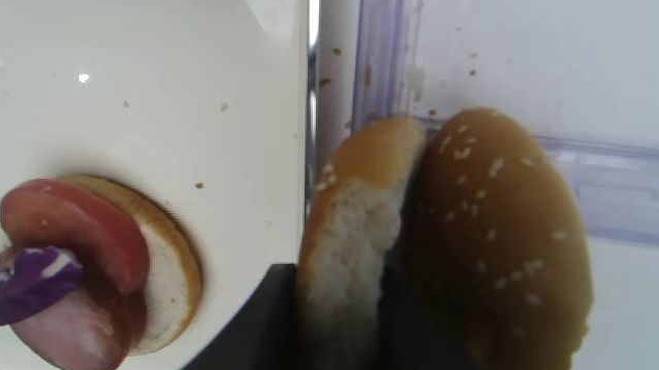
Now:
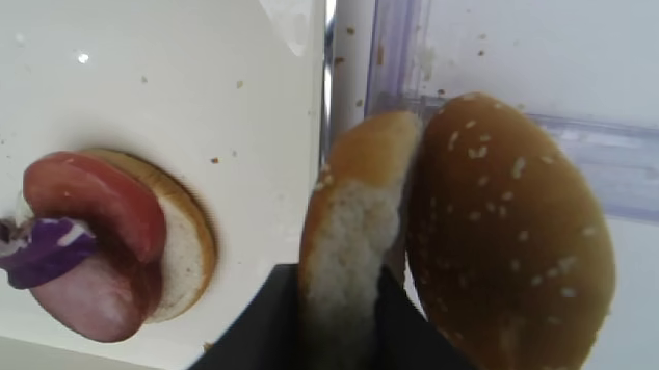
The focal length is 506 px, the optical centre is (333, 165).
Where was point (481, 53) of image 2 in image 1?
[473, 73]
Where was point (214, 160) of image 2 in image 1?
[199, 185]
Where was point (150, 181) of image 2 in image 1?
[131, 208]
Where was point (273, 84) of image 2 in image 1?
[259, 106]
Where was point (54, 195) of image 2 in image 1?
[31, 224]
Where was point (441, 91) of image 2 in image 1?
[432, 112]
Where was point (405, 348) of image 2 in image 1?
on the gripper
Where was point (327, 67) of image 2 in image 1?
[312, 90]
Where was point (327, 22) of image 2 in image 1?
[311, 41]
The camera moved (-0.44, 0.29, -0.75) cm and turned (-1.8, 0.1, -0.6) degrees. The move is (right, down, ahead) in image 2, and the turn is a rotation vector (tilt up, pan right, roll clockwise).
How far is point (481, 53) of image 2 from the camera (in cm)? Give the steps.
In image 1: (473, 73)
Lens distortion: small
With the camera's turn undone = (473, 73) rotated by (1.8, -0.1, 0.6) degrees = (474, 58)
Disparity in x = 474 − 481 = -7 px, too small to triangulate
Depth by eye ≈ 16.7 cm
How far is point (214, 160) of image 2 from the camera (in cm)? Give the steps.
In image 1: (199, 185)
Lens distortion: small
With the camera's turn undone = (199, 185) rotated by (1.8, -0.1, 0.6) degrees = (198, 168)
Disparity in x = 198 − 214 = -16 px
Pixels from centre = 198 − 333 = -135 px
Depth = (focal length × move right − pixels from centre × move ahead) ÷ disparity = (506 × (-0.44) − (-135) × (-0.75)) ÷ (-16) = (-222.64 − 101.25) ÷ (-16) = -323.89 ÷ (-16) = 20.2 cm
